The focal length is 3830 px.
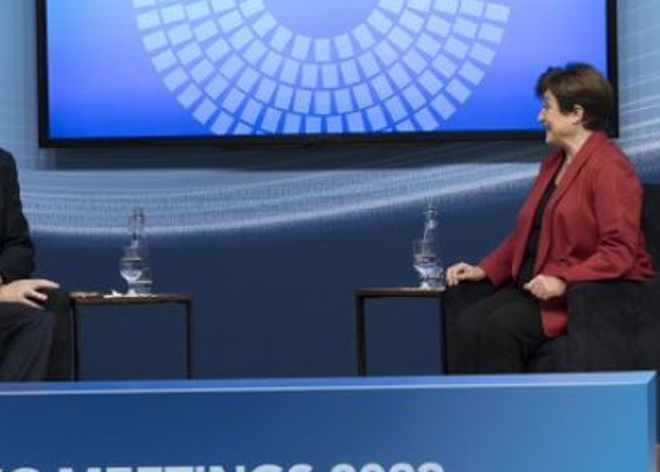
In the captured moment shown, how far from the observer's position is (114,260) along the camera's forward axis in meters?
13.2

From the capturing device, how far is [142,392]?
4.34m

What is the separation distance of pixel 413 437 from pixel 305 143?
8.56 metres

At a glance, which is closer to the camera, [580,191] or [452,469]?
[452,469]

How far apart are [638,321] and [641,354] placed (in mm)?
96

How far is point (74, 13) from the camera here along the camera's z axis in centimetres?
1292

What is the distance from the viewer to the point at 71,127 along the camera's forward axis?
510 inches

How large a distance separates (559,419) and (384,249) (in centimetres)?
878

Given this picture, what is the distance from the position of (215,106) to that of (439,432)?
28.3 feet

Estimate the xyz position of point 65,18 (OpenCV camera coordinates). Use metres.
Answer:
(-0.90, -0.74, 12.92)

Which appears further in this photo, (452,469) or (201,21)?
(201,21)

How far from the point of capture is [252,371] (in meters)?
13.2

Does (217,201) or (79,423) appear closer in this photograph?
(79,423)

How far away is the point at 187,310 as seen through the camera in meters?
12.3

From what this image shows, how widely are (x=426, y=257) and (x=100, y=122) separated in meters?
1.38

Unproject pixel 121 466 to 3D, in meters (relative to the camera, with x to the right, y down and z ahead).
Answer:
(-0.24, 0.26, 4.38)

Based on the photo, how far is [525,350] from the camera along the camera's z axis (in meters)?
11.1

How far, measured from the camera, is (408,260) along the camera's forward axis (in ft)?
43.0

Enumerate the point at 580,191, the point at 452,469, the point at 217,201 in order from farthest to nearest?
the point at 217,201 → the point at 580,191 → the point at 452,469

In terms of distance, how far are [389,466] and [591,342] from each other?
6497 mm

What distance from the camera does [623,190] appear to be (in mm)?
11015

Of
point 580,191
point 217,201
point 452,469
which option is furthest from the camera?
point 217,201

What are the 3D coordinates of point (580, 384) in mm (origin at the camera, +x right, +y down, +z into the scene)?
(277, 164, 4244)
